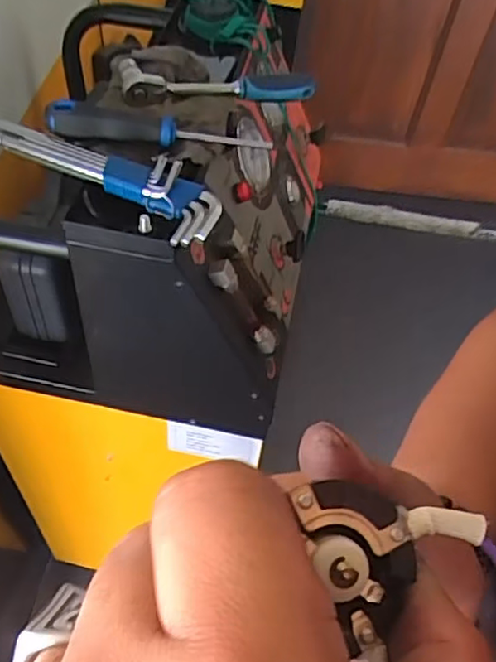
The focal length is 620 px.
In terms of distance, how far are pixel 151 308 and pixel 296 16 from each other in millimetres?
1274

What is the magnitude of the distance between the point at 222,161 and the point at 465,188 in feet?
5.005

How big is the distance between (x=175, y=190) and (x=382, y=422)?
1.732 meters

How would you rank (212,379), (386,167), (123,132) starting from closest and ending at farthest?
(123,132) → (212,379) → (386,167)

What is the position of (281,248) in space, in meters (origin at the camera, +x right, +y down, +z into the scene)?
(0.035, -0.086, 0.701)

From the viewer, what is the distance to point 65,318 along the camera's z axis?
0.673 meters

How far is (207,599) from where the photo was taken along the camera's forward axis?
0.279ft

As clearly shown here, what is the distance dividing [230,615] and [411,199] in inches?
77.56

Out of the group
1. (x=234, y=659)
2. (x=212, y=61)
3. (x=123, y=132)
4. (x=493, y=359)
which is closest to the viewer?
(x=234, y=659)

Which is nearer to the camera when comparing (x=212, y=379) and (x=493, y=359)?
(x=493, y=359)

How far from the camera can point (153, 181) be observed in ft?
1.659

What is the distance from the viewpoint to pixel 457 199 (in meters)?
1.957

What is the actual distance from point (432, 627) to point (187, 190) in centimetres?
42.8

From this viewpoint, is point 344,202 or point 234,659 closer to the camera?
point 234,659

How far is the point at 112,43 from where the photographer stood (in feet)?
3.489

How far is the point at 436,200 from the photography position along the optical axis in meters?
1.947

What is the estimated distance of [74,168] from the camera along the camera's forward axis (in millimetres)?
510

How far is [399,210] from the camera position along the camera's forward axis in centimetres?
197.2

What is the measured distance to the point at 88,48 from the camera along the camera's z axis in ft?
3.579

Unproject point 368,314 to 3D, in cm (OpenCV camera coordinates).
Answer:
(41.2, -4.5, 220.7)

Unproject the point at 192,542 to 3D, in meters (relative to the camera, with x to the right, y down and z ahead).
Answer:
(-0.009, 0.033, 0.093)

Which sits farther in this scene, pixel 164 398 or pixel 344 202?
pixel 344 202

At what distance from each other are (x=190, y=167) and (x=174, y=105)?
0.215 ft
